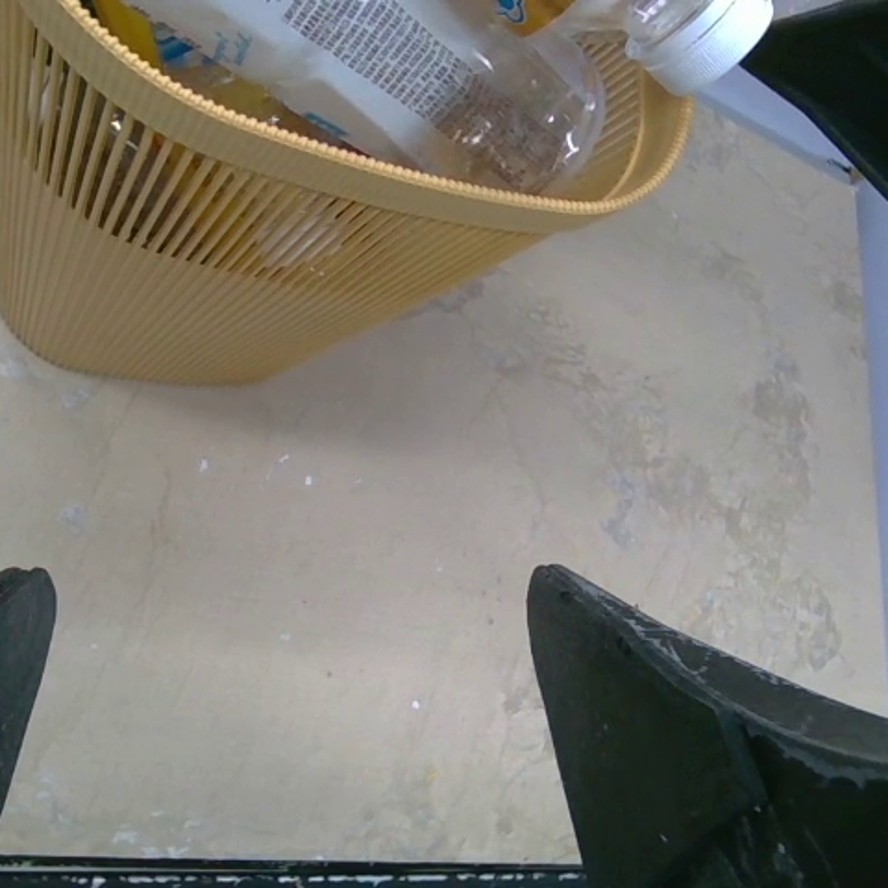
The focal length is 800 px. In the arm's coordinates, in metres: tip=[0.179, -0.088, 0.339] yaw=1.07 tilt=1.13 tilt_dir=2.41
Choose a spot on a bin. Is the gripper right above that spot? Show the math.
Bin: at (209, 241)
Spot straight below the gripper: (47, 619)
Error right in the picture: about 0.015 m
Error up in the picture: about 0.125 m
Picture right, in the arm's axes = (cos(yaw), sin(yaw)) = (cos(1.07), sin(1.07)) = (0.480, 0.877)
Picture up, in the arm's axes = (-sin(yaw), cos(yaw)) = (-0.877, 0.480)
Move = error right * picture right + error up * picture up = 0.015 * (0.480, 0.877) + 0.125 * (-0.877, 0.480) = (-0.102, 0.073) m
New position = tip + move = (0.179, -0.088) + (-0.102, 0.073) = (0.077, -0.015) m
Length of the move = sqrt((-0.102)^2 + 0.073^2) = 0.125 m
Lined up (within 0.02 m)? 0.125 >= 0.02, so no
